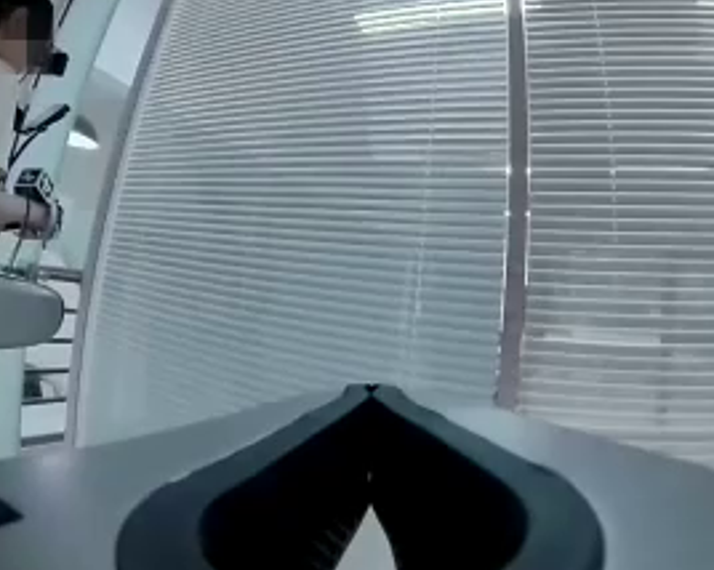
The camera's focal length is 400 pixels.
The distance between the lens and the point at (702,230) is 0.539 meters.
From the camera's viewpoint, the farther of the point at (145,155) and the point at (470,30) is the point at (145,155).
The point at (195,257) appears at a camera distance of 0.976 meters.
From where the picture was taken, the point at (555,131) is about 0.650 meters away.
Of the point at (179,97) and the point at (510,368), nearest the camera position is the point at (510,368).
